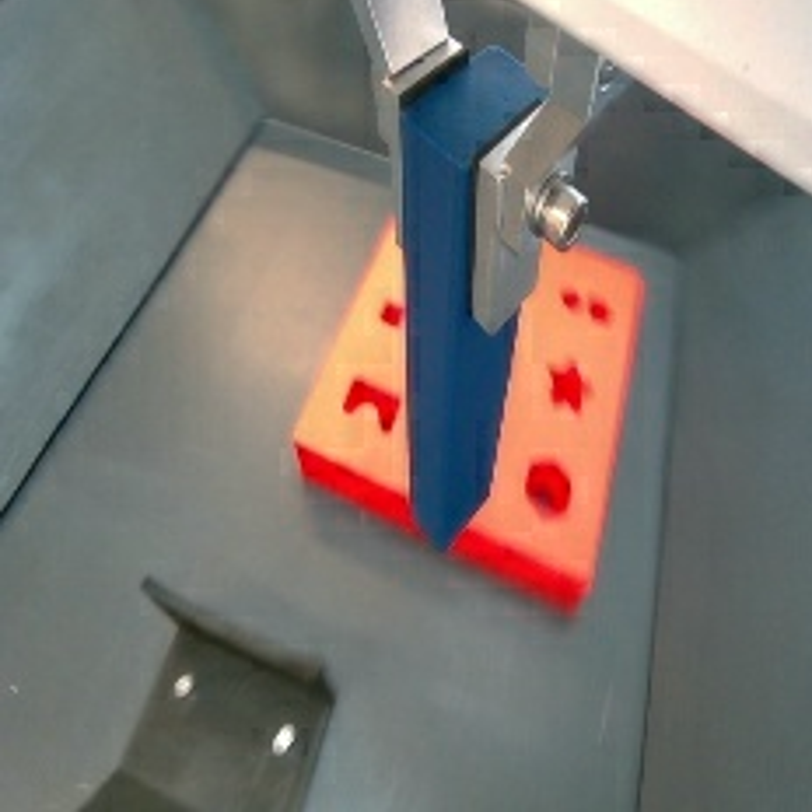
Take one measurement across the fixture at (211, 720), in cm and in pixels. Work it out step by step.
Real size ≈ 11.8 cm
Edges: (148, 703), (316, 750)
Size in the image = √((316 − 148)² + (750 − 703)²) = 174 px
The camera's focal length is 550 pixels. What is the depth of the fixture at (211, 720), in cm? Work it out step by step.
Depth = focal length × real size / size in the image = 550 × 11.8 / 174 = 37.3 cm
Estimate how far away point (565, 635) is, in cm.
40.4
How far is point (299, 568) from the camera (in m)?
0.417
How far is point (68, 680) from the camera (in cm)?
37.6
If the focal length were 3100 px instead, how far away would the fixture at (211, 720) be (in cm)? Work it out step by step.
Depth = focal length × real size / size in the image = 3100 × 11.8 / 174 = 210.2 cm
